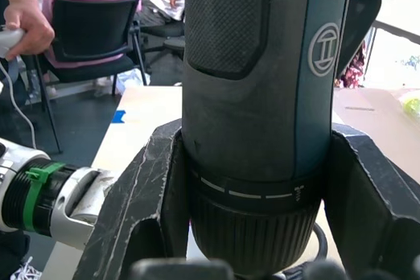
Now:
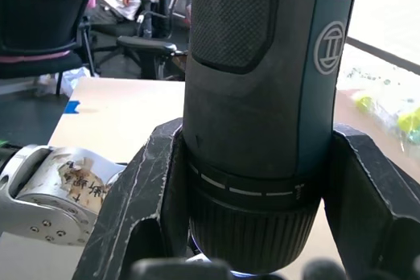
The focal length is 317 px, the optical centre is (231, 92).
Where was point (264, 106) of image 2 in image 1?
moved
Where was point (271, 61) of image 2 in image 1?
moved
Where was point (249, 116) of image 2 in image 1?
moved
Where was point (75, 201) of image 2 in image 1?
hidden
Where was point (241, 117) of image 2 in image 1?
moved
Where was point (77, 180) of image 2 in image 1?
hidden
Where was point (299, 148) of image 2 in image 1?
on the gripper
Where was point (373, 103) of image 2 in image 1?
out of view
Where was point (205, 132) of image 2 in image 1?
on the gripper
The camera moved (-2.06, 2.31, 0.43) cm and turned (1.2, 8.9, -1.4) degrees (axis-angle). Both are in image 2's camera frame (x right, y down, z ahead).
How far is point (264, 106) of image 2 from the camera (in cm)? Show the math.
Same point in image 1: it moved, so can't triangulate
Depth by eye ≈ 6.3 cm
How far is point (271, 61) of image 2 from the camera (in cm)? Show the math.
Same point in image 1: it moved, so can't triangulate
Depth by eye ≈ 6.1 cm
